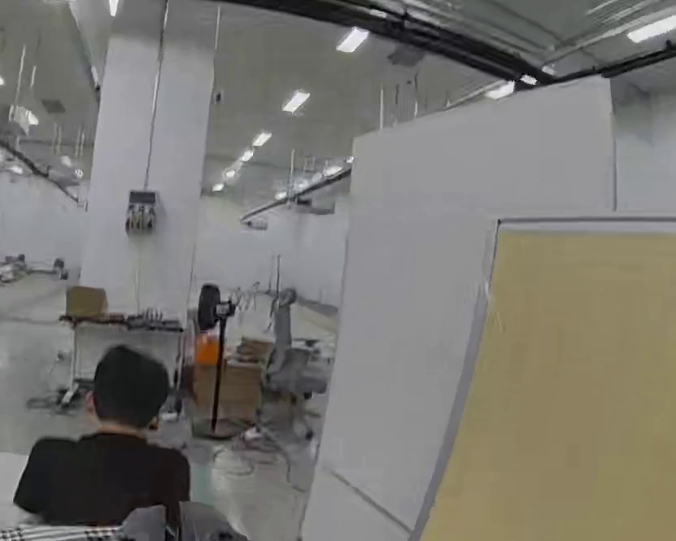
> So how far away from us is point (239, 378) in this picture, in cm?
393.1
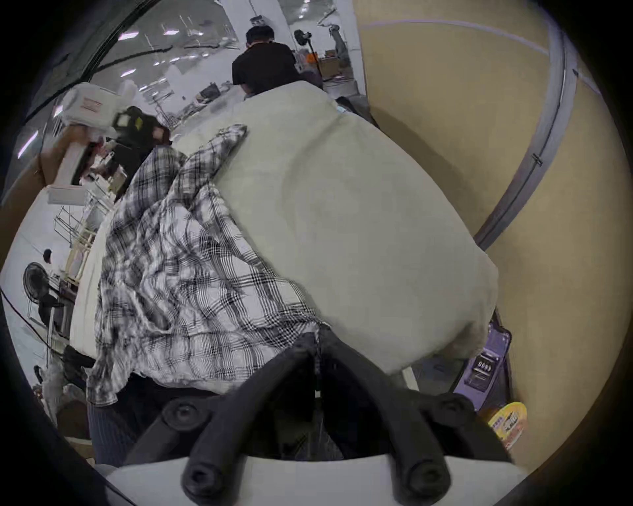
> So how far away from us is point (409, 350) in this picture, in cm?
11.4
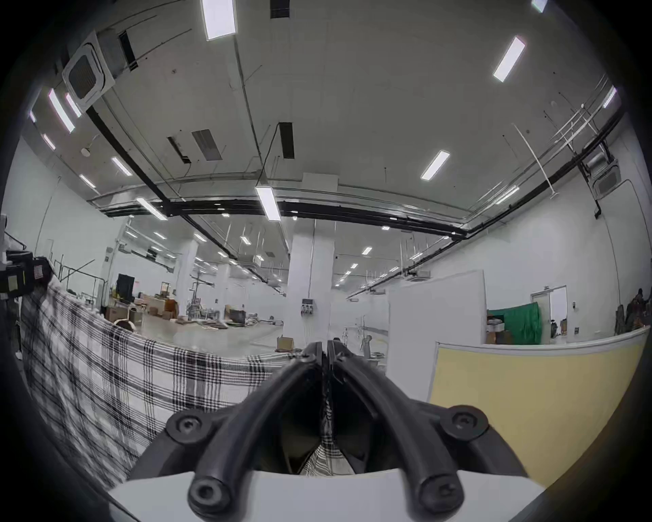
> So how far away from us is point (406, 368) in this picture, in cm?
133.6
